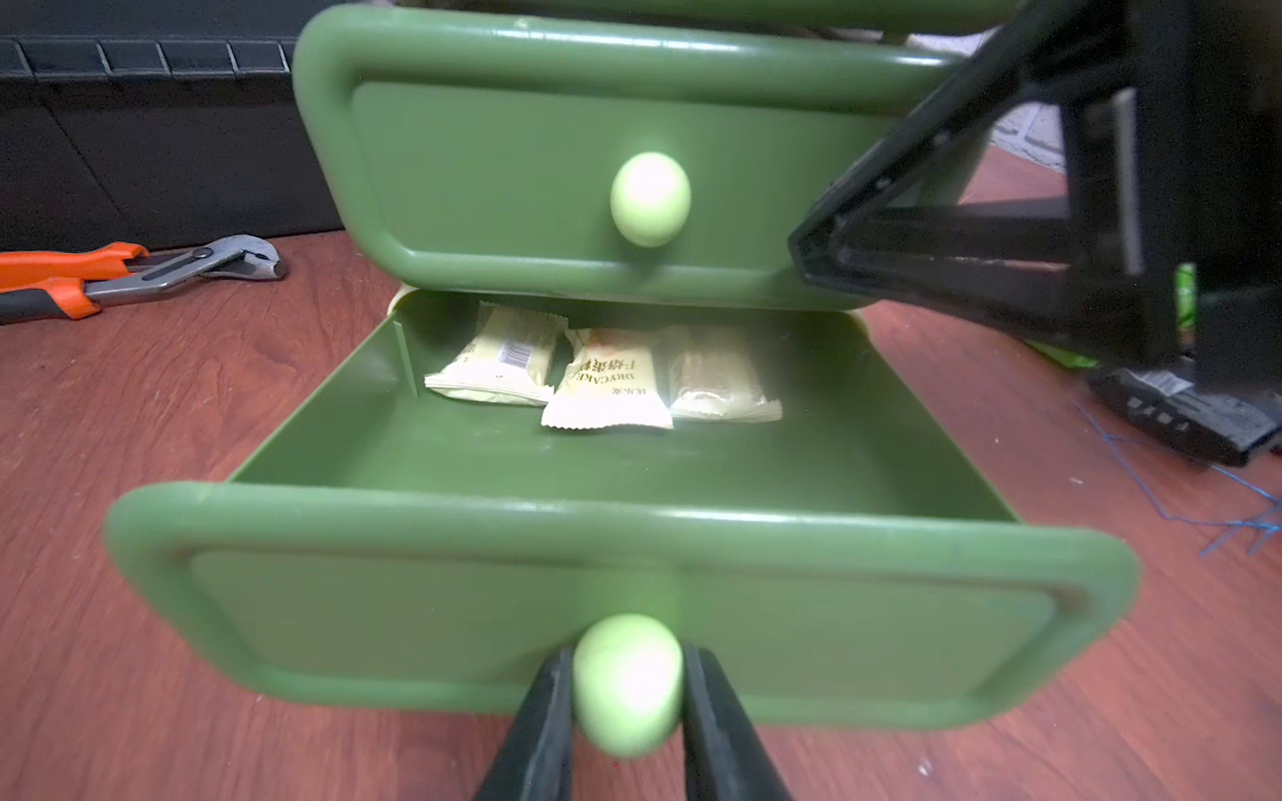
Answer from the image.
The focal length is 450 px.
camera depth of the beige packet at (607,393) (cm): 19
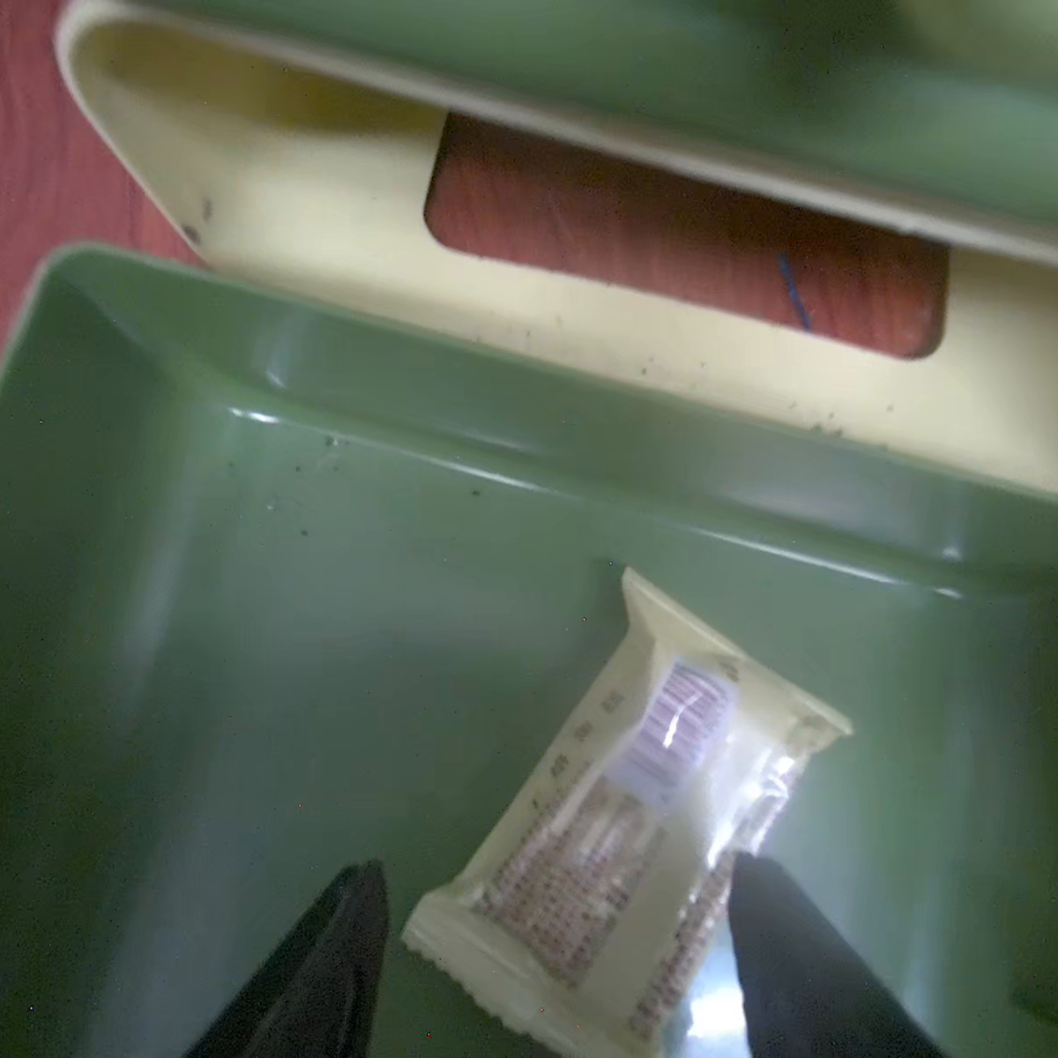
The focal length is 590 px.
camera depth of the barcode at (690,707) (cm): 12
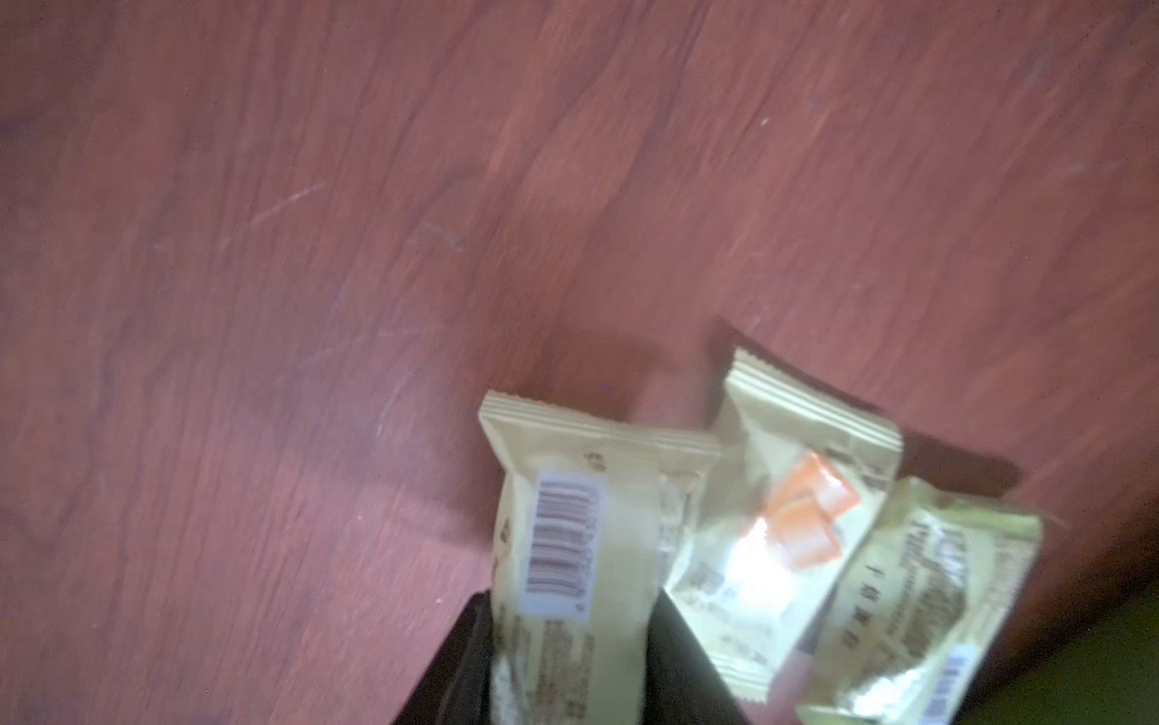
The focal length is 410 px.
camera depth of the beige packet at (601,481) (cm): 7
